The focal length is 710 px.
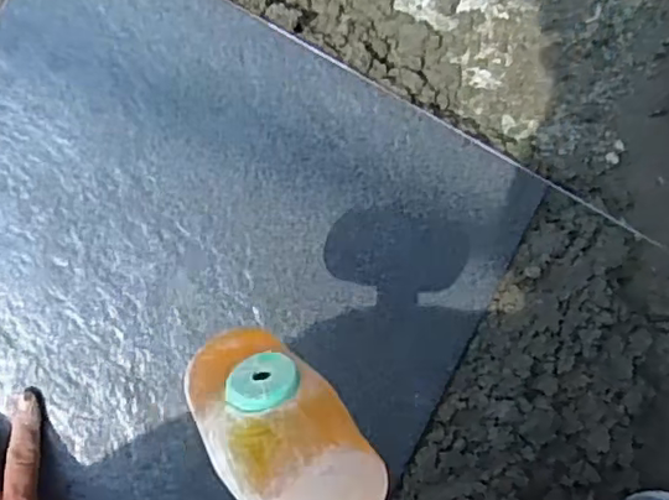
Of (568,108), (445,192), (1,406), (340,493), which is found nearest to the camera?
(340,493)

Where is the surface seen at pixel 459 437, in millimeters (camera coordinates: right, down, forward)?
(92, 140, 533)

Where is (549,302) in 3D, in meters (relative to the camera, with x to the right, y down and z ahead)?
(0.162, 0.040, 0.548)

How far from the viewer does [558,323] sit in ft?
1.803

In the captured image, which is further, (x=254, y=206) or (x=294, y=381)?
(x=254, y=206)

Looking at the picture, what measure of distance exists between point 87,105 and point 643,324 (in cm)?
47.1

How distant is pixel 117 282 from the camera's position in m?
0.489

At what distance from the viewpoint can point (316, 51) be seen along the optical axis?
0.521 metres

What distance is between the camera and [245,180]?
506 millimetres

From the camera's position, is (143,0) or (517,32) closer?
(143,0)

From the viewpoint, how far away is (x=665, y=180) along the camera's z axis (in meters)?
0.617

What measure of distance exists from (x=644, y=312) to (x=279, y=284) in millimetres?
316

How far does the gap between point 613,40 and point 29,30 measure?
463mm

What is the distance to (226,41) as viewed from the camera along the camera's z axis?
19.99 inches

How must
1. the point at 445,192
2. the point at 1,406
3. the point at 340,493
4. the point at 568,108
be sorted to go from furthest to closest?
the point at 568,108 → the point at 445,192 → the point at 1,406 → the point at 340,493

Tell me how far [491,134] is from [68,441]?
0.400 m

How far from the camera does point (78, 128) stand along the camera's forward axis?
487 millimetres

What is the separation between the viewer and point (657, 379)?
606 millimetres

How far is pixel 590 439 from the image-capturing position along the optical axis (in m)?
0.559

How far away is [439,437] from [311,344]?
12.0 cm

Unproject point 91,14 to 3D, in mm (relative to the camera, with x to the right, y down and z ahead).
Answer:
(-169, -163, 489)

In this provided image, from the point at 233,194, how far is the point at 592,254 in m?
0.277

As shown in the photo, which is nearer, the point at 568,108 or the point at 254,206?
the point at 254,206
